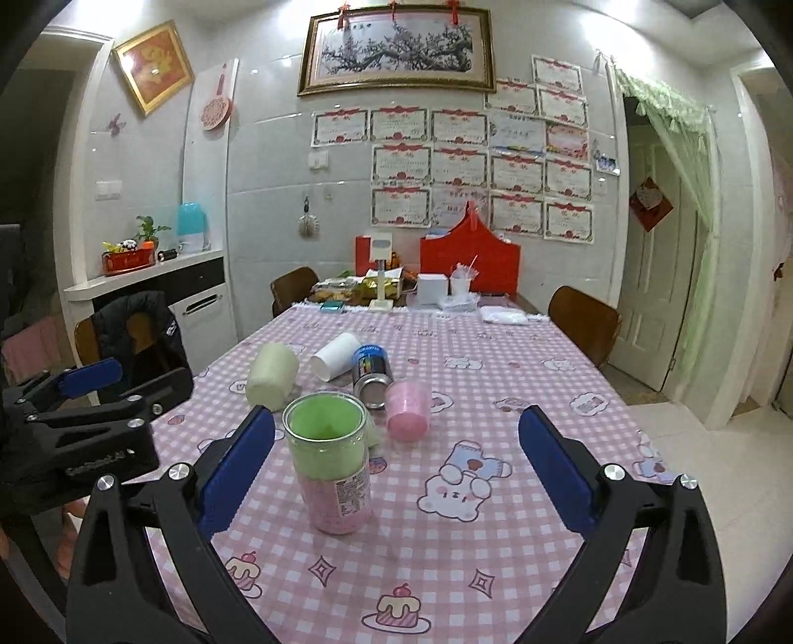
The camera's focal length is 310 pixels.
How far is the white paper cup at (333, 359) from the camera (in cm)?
56.6
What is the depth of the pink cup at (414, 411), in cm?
40.9
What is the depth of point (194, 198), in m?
1.384
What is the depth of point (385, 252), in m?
0.910
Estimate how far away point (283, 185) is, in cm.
135.8
